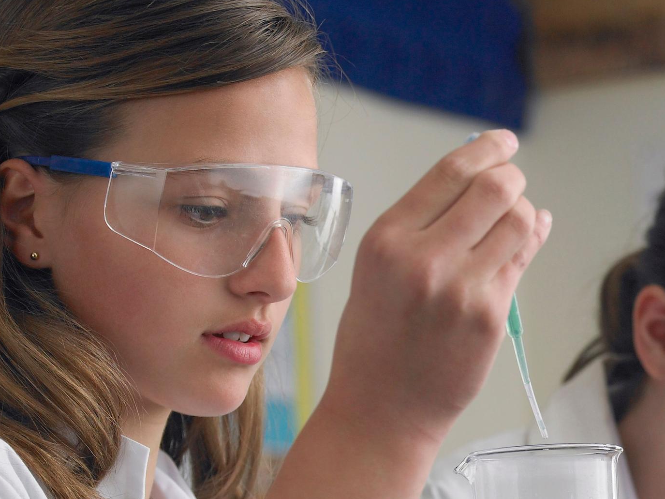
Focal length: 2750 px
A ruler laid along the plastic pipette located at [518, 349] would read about fifteen centimetres.
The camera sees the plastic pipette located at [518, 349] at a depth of one hundred thirty-seven centimetres.
